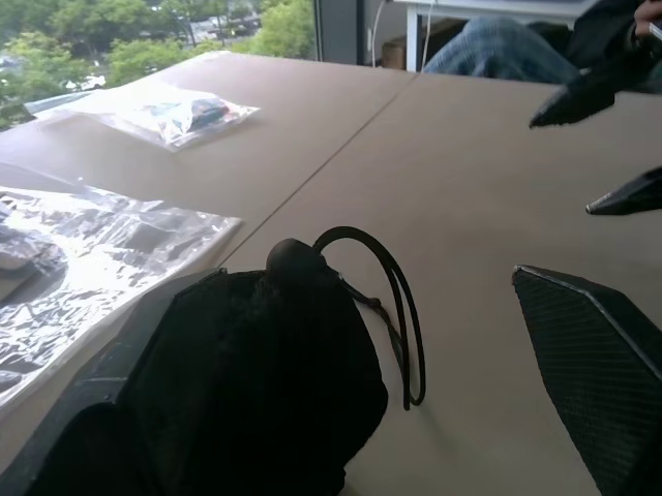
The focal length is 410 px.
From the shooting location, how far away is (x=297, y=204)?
34.1 cm

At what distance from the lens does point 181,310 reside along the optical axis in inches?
2.90

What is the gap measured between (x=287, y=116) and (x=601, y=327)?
1.565 feet

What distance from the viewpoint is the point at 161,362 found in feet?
0.212

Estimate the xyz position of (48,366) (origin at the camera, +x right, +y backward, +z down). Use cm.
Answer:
(-14.6, -20.8, 6.0)

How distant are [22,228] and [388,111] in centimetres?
39.5

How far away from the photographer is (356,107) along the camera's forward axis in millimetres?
517

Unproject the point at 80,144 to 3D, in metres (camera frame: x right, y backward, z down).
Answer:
(-0.282, -0.455, -0.119)

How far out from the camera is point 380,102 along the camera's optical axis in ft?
1.731

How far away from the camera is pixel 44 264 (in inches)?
10.59

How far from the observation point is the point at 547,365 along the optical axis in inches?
3.44

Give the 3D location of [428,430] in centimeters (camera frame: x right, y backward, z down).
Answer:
(4.5, -18.6, 8.3)

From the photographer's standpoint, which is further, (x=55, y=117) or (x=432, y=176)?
(x=55, y=117)

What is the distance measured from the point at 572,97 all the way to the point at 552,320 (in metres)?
0.253

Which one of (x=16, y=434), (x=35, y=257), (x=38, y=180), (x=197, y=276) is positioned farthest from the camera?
(x=38, y=180)

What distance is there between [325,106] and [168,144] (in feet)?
0.655

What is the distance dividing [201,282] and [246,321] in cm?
1.3

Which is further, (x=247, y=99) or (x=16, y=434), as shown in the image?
(x=247, y=99)

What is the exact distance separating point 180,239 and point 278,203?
85 mm

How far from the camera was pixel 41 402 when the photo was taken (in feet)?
0.668

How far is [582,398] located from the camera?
0.074m

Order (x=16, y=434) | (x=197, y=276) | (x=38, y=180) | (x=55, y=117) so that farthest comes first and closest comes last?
(x=55, y=117), (x=38, y=180), (x=16, y=434), (x=197, y=276)

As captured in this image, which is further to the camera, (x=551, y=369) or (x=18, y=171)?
(x=18, y=171)
